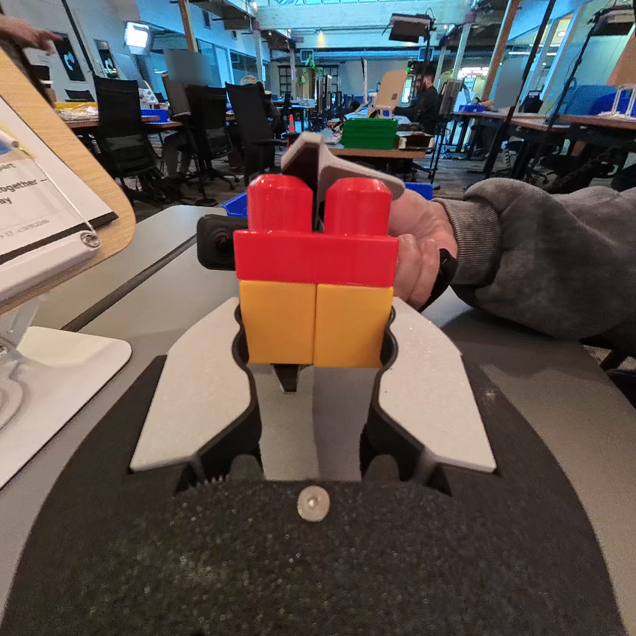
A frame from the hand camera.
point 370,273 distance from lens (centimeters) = 10.6
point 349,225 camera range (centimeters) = 10.3
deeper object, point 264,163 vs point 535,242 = point 264,163
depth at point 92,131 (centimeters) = 214.1
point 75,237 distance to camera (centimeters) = 18.9
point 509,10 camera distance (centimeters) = 474.6
